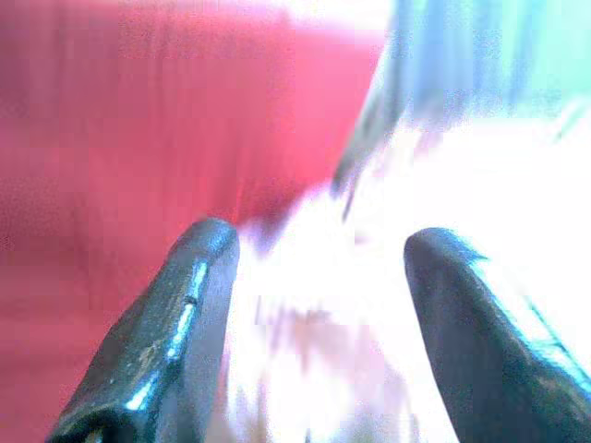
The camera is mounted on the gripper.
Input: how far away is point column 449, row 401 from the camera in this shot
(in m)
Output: 0.078
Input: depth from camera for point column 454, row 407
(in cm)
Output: 7.6
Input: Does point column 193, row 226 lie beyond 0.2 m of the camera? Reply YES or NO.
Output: NO
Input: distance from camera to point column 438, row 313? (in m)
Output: 0.081
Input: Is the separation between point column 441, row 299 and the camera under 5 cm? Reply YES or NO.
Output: NO
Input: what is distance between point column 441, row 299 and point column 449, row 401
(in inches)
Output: 0.8
